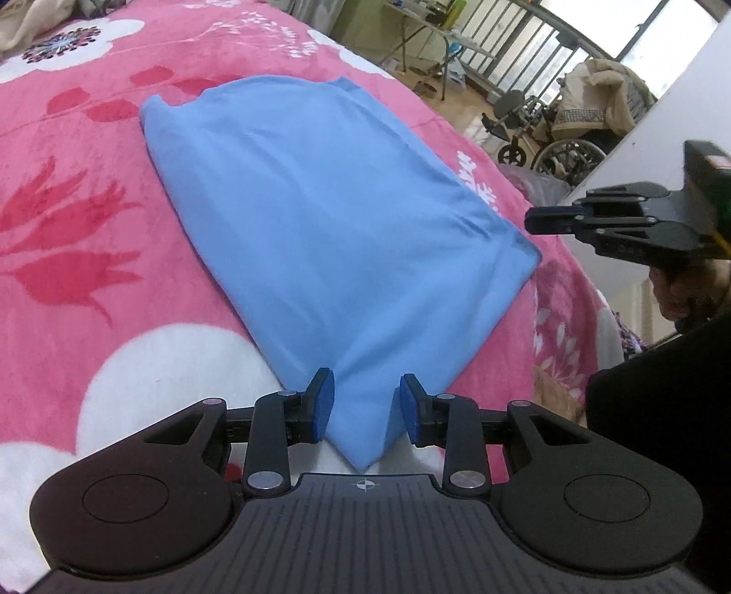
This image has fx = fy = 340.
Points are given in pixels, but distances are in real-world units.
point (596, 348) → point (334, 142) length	11.6 in
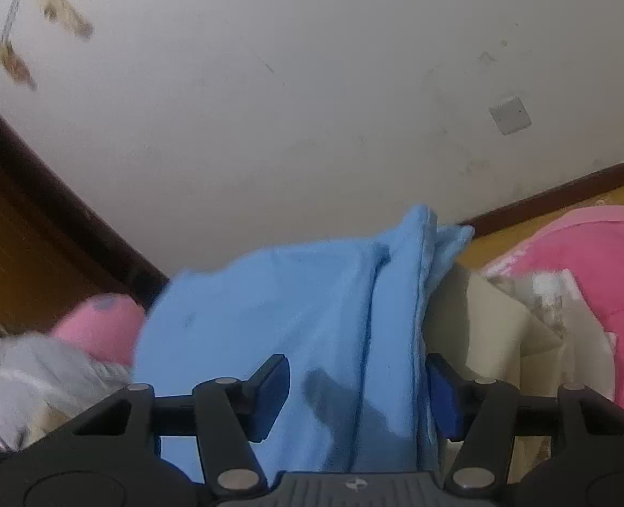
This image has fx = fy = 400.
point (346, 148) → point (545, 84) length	23.2 in
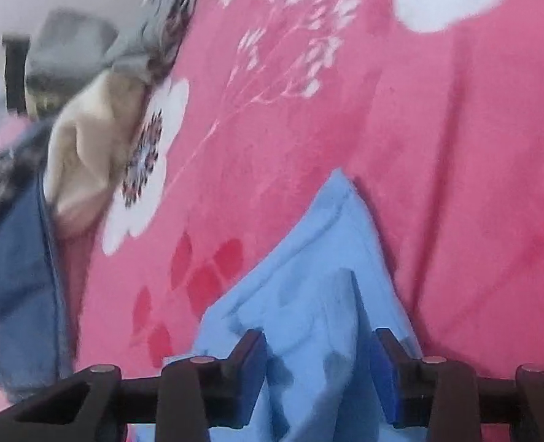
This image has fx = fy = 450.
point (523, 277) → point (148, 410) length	4.8 in
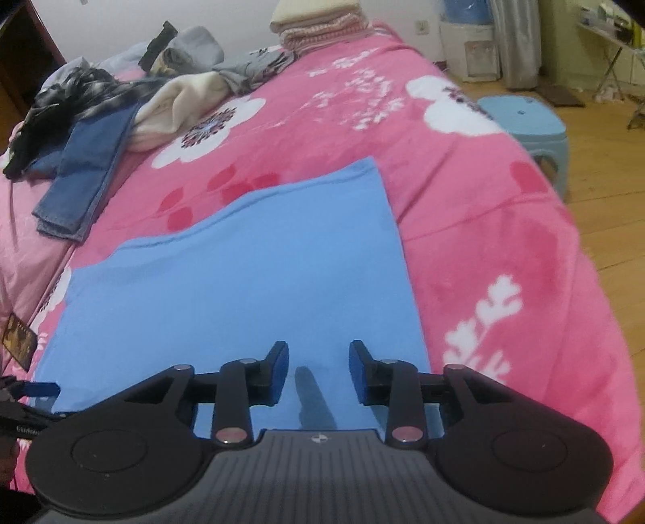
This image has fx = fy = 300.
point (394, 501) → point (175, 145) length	25.1 in
